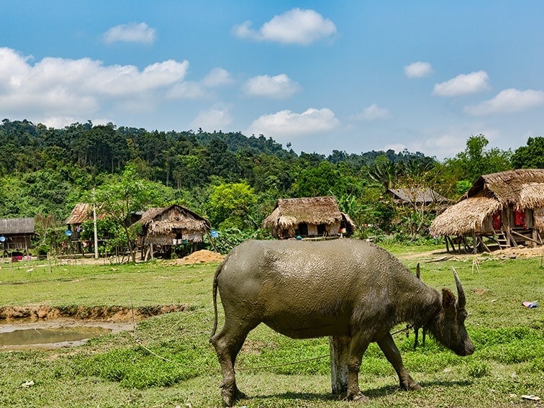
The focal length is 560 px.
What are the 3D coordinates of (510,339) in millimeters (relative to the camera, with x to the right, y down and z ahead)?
(4189, 2376, 9826)

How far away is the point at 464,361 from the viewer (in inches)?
337

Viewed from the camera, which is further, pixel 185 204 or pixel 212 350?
pixel 185 204

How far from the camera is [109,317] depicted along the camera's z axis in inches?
684

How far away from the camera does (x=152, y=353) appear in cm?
1052

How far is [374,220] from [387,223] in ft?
4.18

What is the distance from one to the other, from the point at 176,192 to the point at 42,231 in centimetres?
2477

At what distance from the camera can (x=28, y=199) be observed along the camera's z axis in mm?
65963

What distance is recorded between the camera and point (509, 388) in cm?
679

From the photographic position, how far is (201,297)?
59.8 feet

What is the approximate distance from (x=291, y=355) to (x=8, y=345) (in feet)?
27.5

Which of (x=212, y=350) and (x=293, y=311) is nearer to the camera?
(x=293, y=311)

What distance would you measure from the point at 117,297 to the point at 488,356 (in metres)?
13.9

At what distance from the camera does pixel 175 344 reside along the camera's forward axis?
37.5 feet

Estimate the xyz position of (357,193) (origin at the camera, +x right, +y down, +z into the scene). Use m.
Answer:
(10.22, -1.20, 67.01)

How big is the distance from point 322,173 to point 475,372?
56.9 meters

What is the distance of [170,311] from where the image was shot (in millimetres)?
16808

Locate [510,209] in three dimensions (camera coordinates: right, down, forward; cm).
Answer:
(1282, 31, 3006)

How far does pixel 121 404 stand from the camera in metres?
7.35

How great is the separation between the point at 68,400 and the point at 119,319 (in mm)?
9450

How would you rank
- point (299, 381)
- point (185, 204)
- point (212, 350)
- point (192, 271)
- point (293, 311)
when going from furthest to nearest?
point (185, 204), point (192, 271), point (212, 350), point (299, 381), point (293, 311)

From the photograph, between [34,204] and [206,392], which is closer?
[206,392]

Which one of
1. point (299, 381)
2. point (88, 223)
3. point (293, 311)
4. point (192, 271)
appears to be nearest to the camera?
point (293, 311)
